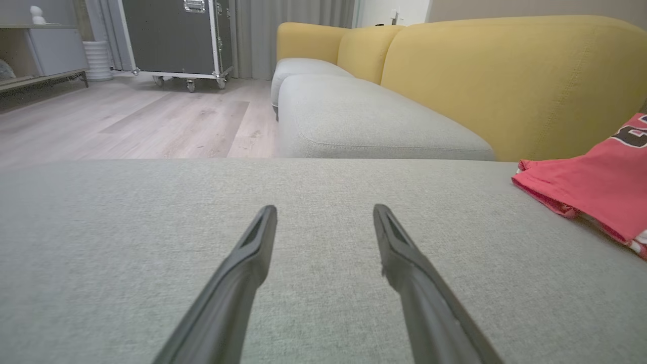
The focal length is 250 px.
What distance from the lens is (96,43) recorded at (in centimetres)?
216.0

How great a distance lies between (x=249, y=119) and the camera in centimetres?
171.0

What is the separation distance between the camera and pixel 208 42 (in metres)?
2.05

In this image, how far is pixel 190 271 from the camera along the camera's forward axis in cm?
16.9

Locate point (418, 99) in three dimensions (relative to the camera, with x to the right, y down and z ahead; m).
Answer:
(0.428, -0.422, 1.107)

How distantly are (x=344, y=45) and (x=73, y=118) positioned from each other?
6.908 ft

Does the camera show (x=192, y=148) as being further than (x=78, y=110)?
No

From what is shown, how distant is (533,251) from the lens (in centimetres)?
21.6

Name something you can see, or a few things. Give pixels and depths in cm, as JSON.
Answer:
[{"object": "garment", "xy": [596, 182], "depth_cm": 25.9}, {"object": "wheeled black case", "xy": [172, 35], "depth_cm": 197.6}, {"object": "grey cushion", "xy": [323, 282], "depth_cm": 17.1}]

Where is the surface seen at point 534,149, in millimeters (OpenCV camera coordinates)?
(544, -110, 618)

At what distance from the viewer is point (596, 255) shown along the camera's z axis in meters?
0.22

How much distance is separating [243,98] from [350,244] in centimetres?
234.8

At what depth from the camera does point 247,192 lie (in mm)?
261

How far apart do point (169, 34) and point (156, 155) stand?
1.50m

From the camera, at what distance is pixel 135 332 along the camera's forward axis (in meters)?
0.13

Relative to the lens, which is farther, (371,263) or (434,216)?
(434,216)

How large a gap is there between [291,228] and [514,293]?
17.9cm

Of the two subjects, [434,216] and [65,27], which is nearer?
[434,216]
